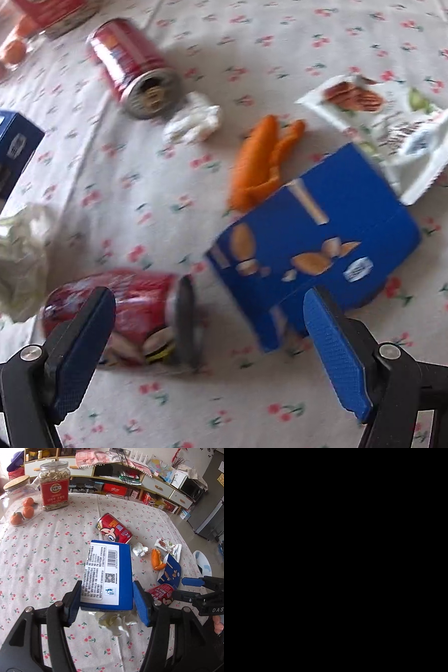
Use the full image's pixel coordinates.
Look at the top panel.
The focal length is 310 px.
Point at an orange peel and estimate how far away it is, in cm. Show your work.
Location: (261, 158)
Opposite edges: (237, 153), (281, 171)
Size in pixels = √((281 - 237)² + (171 - 153)²) = 48 px
Physical size ≈ 2.8 cm
Depth = focal length × physical size / size in pixels = 310 × 2.8 / 48 = 18.1 cm
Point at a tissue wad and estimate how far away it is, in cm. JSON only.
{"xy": [193, 117], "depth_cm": 19.5}
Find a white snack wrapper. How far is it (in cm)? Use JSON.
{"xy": [392, 123], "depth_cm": 16.8}
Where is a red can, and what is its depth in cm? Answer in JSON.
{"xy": [129, 311], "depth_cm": 13.3}
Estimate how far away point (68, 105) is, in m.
0.263
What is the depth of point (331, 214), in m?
0.149
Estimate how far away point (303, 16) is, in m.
0.224
